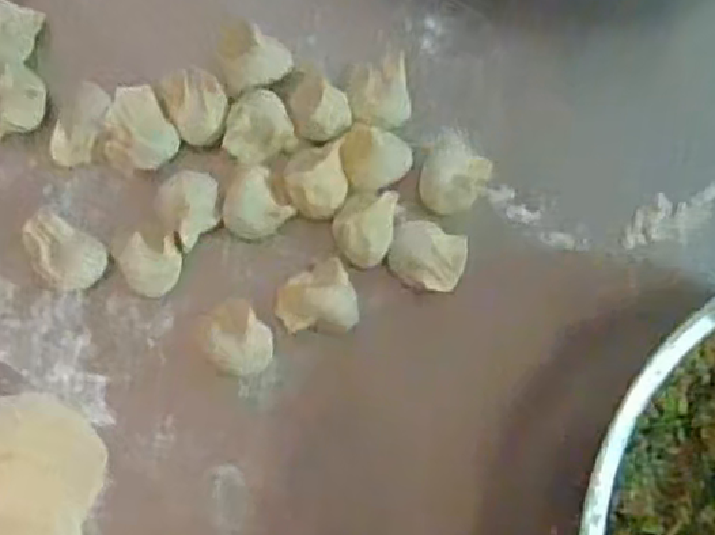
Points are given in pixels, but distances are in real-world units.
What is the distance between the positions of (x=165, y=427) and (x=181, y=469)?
2.2 centimetres

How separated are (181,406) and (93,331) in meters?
0.059

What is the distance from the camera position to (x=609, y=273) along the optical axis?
1.650ft

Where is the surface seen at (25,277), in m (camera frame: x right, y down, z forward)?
(-0.168, 0.005, 0.481)

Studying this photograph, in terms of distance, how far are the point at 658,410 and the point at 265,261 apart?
203 millimetres

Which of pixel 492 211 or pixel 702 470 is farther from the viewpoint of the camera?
pixel 492 211

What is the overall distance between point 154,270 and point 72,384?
7.0cm

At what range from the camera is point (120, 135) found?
471 millimetres

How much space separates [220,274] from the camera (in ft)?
1.595

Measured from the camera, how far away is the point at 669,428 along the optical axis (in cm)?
44.3

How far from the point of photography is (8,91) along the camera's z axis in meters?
0.461

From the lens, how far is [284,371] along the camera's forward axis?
48.7 cm

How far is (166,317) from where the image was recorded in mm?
482

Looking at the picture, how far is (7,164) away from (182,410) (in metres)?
0.153

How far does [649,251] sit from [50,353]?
31.0cm

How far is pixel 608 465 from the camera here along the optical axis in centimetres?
37.8

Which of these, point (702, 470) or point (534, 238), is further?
point (534, 238)

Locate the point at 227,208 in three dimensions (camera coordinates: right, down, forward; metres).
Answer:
(-0.065, -0.030, 0.477)

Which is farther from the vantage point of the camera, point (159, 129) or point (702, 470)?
point (159, 129)

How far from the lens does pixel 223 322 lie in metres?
0.475

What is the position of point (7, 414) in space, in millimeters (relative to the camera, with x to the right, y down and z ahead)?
(-174, 73, 469)
